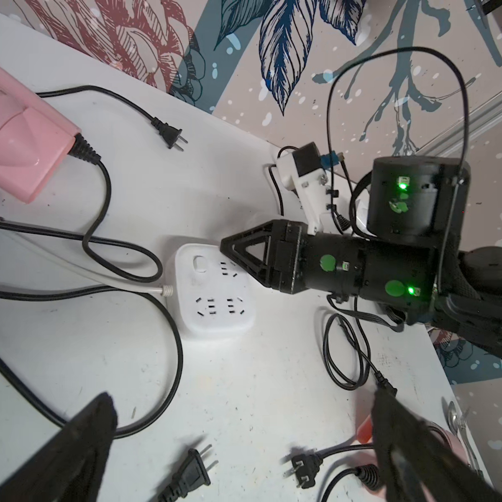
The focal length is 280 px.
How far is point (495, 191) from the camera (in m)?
0.63
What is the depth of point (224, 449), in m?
0.27
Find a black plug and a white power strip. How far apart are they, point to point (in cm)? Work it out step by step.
Black plug: at (172, 134), depth ≈ 39.0 cm
White power strip: at (211, 304), depth ≈ 29.5 cm
Gap in the image plane ≈ 21.0 cm
Depth gap = 39.0 − 29.5 = 9.5 cm
Distance = √(gap in the image plane² + depth gap²) = √(21.0² + 9.5²) = 23.0 cm
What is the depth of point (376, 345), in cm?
50.3
